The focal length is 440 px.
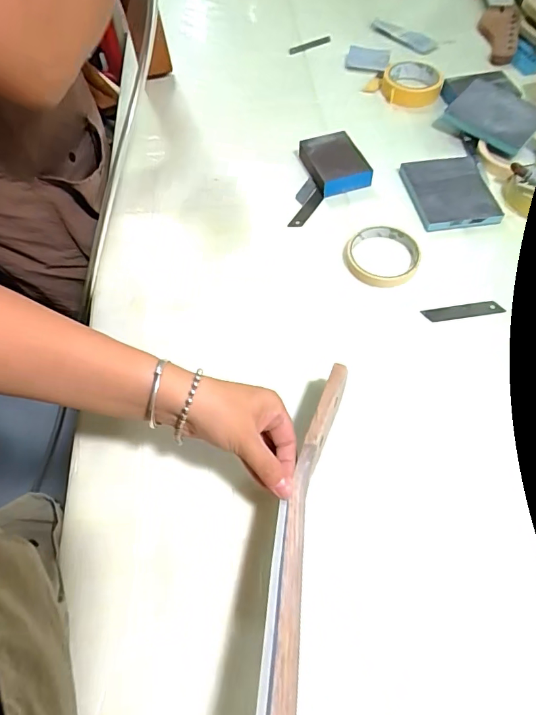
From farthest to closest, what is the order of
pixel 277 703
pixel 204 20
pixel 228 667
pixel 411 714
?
pixel 204 20 → pixel 411 714 → pixel 228 667 → pixel 277 703

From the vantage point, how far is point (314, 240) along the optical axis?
0.548m

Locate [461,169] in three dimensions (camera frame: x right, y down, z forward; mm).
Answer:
(255, -248, 586)

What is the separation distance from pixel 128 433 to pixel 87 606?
149 millimetres

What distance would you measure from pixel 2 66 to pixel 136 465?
0.347 metres

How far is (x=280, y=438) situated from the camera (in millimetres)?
360

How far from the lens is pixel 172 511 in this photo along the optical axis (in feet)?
1.311

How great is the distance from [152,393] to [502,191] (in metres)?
0.546

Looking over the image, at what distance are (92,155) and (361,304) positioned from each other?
42.0 cm

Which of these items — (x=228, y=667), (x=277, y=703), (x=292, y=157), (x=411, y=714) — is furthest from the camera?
(x=292, y=157)

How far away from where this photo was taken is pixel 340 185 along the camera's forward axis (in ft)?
1.904

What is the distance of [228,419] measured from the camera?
325mm

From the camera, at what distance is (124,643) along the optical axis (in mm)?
351

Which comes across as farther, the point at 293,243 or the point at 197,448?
the point at 293,243

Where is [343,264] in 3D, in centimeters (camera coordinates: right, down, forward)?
(8.8, -10.8, 51.6)

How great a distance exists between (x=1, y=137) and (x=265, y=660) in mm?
564

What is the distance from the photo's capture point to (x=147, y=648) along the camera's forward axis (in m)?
0.350

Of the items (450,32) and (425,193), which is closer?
(425,193)

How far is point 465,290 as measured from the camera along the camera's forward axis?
20.80 inches

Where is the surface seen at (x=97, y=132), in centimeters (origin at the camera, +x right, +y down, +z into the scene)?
(-22.8, -30.2, 59.4)

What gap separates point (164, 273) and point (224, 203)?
0.466 feet

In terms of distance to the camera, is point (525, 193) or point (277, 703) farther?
point (525, 193)

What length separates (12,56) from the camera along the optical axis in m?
0.337
